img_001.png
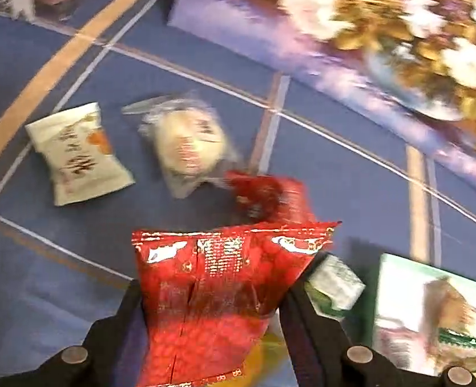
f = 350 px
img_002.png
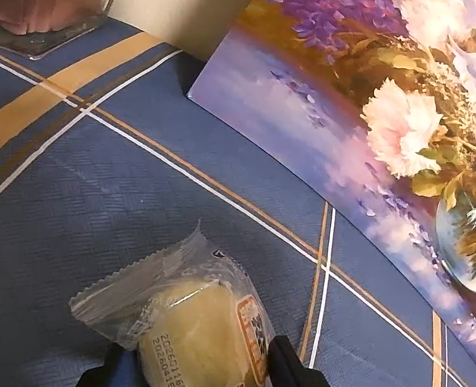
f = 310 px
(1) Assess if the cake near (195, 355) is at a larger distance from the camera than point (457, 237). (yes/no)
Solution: no
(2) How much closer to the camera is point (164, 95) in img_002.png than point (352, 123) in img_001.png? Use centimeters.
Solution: 18.8 centimetres
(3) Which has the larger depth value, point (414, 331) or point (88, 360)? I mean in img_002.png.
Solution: point (414, 331)
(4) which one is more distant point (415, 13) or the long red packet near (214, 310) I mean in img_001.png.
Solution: point (415, 13)
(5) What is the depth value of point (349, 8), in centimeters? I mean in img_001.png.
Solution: approx. 34.3 centimetres
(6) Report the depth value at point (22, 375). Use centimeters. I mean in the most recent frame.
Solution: approx. 8.3 centimetres
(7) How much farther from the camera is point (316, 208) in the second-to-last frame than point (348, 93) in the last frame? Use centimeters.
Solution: 11.3 centimetres
